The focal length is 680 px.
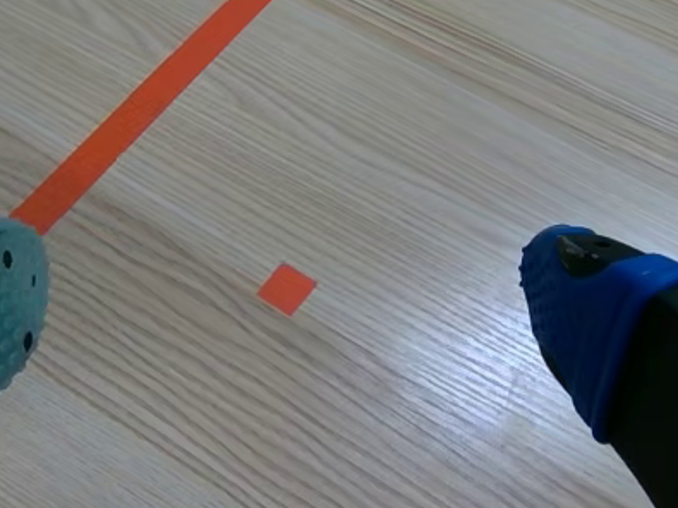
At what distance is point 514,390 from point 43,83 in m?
0.276

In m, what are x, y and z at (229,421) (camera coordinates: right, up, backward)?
(-0.045, -0.068, -0.277)

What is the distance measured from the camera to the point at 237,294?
0.989 feet

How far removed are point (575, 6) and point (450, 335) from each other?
0.751 feet

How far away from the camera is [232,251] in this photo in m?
0.310

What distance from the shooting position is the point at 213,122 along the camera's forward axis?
341 millimetres

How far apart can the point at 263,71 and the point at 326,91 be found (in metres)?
0.036

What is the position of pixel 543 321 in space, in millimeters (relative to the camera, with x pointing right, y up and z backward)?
(34, -11, -113)

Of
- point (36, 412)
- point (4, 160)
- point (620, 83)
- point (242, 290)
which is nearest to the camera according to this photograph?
point (36, 412)

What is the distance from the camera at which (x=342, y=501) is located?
26.7 centimetres

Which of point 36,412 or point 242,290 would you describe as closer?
point 36,412

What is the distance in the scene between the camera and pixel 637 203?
0.338 metres

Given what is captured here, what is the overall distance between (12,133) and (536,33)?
0.290 metres

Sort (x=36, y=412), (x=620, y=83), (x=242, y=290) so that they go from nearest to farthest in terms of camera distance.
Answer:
(x=36, y=412), (x=242, y=290), (x=620, y=83)

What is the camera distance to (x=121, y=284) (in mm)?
300

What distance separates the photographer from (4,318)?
10.7cm

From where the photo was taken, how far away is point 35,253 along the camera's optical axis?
0.372 ft

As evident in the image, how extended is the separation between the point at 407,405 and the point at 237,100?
0.177 m

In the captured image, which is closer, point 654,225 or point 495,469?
point 495,469

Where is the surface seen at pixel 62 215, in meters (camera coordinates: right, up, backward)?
(-0.128, 0.018, -0.312)

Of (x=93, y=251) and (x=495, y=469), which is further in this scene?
(x=93, y=251)

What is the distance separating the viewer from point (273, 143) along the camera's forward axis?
0.338m
